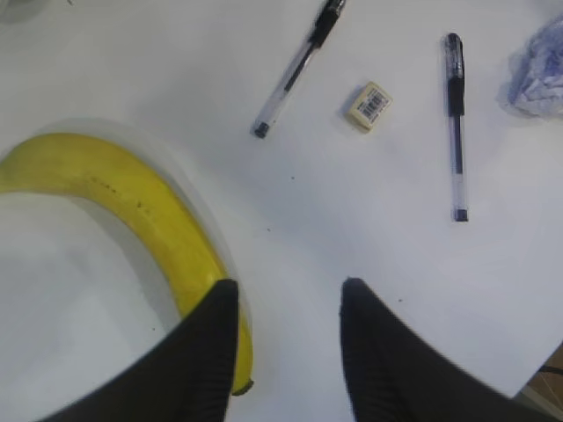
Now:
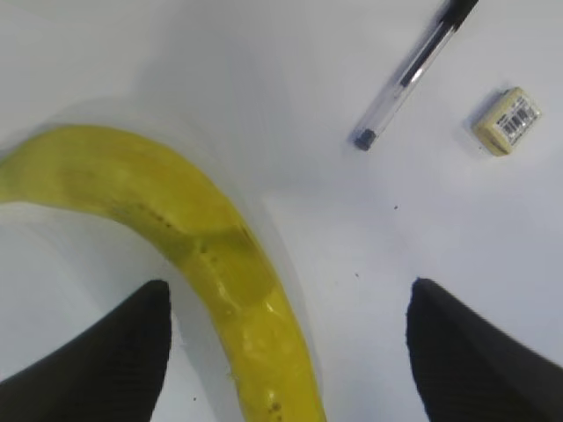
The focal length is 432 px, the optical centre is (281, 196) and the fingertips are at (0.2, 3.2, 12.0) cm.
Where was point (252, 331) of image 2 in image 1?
[180, 257]
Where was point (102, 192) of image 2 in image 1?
[69, 174]
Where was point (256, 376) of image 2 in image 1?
[187, 291]
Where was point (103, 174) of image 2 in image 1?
[70, 163]
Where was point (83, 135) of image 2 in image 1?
[54, 139]
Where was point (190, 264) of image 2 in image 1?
[132, 216]
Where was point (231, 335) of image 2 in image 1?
[167, 264]
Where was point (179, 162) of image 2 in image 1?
[120, 151]
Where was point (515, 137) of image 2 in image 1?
[373, 117]
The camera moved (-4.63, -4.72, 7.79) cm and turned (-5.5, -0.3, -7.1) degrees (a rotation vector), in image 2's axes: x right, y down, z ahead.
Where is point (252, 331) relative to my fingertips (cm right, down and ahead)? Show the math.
Same point in image 1: (180, 257)
Lens distortion: small
Without the rotation = (180, 257) rotated by (5.5, 0.3, 7.1) degrees = (179, 203)
Shift in y = 203 - 331 = -128 px
Pixels from centre = 203 - 196 = 7 px
Depth = (focal length * move down - pixels from centre * move ahead) / shift = (432 * (-4.72) - 7 * 7.79) / (-128) = (-2039.04 - 54.53) / (-128) = -2093.57 / (-128) = 16.4 cm
Right of the camera = (x - centre x) * depth / focal length = (252 - 281) * 16.4 / 432 = -1.1 cm
Down from the camera = (y - centre y) * depth / focal length = (331 - 196) * 16.4 / 432 = 5.1 cm
From the fingertips = (right, down, depth) - fingertips = (-1.1, 5.1, 16.4) - (0.2, 3.2, 12.0) = (-1.3, 1.9, 4.4) cm
Between the fingers? no
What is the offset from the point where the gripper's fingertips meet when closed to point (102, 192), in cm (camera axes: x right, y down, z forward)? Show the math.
Same point in image 1: (69, 174)
Lens distortion: small
Without the rotation = (69, 174) rotated by (5.5, 0.3, 7.1) degrees = (76, 106)
Shift in y = 106 - 192 = -86 px
Pixels from centre = 106 - 196 = -90 px
Depth = (focal length * move down - pixels from centre * move ahead) / shift = (432 * (-4.72) - (-90) * 7.79) / (-86) = (-2039.04 - (-701.1)) / (-86) = -1337.94 / (-86) = 15.6 cm
Right of the camera = (x - centre x) * depth / focal length = (102 - 281) * 15.6 / 432 = -6.5 cm
Down from the camera = (y - centre y) * depth / focal length = (192 - 196) * 15.6 / 432 = -0.1 cm
From the fingertips = (right, down, depth) - fingertips = (-6.5, -0.1, 15.6) - (0.2, 3.2, 12.0) = (-6.7, -3.3, 3.6) cm
Between the fingers? no
